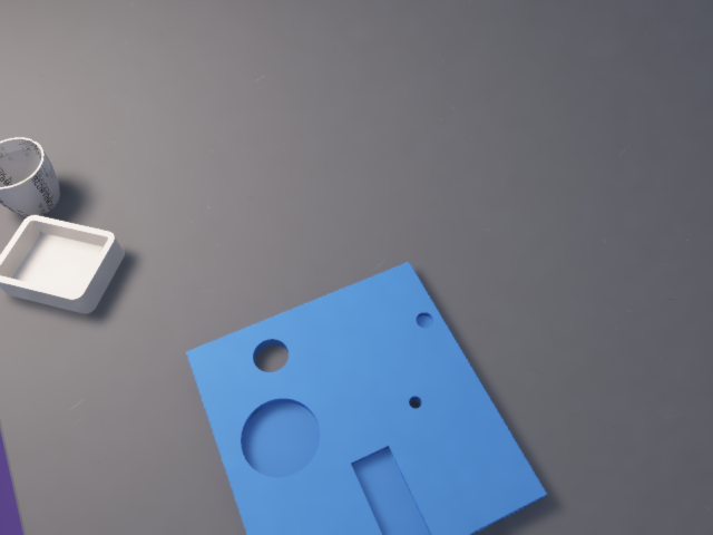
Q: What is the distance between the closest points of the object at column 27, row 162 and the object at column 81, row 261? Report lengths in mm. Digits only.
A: 12
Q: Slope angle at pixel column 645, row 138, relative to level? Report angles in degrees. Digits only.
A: 0
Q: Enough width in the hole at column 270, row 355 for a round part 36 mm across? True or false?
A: False
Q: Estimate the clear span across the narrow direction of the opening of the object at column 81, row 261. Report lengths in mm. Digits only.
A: 46
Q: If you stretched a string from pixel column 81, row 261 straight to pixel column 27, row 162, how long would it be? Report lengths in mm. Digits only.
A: 98
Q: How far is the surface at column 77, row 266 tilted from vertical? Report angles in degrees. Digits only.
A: 90
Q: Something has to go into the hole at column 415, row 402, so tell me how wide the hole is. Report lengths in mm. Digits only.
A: 8
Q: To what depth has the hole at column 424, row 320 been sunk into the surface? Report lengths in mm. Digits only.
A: 5
